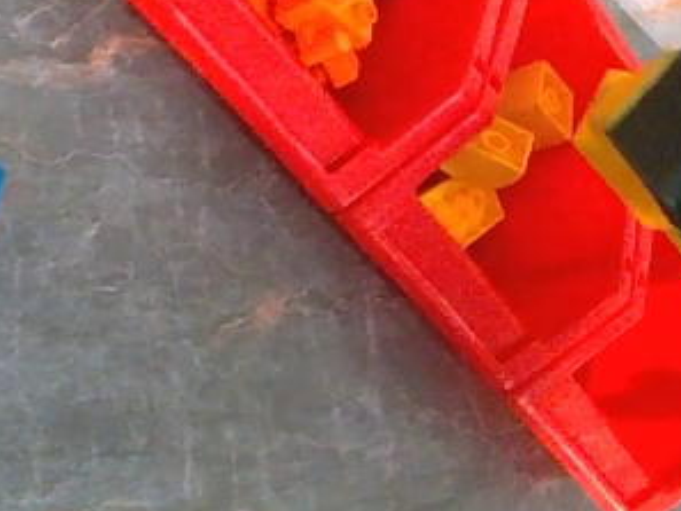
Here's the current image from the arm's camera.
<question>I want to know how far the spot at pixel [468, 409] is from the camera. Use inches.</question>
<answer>17.1in.</answer>
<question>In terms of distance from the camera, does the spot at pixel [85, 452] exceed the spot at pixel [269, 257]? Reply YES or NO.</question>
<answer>NO.</answer>
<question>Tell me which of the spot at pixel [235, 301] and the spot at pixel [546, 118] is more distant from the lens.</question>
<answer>The spot at pixel [546, 118].</answer>
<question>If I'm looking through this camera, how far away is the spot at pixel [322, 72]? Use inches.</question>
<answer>13.7in.</answer>
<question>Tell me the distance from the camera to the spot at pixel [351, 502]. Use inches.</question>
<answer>14.2in.</answer>
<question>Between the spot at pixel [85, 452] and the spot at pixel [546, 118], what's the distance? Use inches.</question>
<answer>11.2in.</answer>
